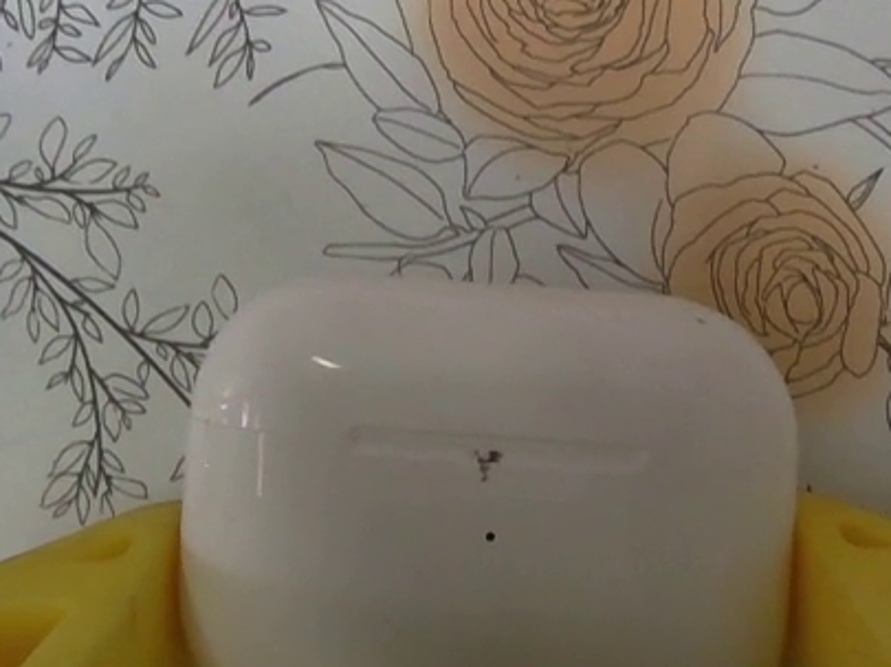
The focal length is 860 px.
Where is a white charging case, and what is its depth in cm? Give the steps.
Location: (491, 516)
Opposite edges: (186, 504), (790, 531)
Size in pixels = sqrt((790 - 186)^2 + (531 - 504)^2) = 605 px
True size ≈ 5.7 cm
Depth = focal length * true size / size in pixels = 860 * 5.7 / 605 = 8.1 cm
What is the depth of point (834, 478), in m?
0.10
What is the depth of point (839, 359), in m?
0.10
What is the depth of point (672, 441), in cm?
7.9
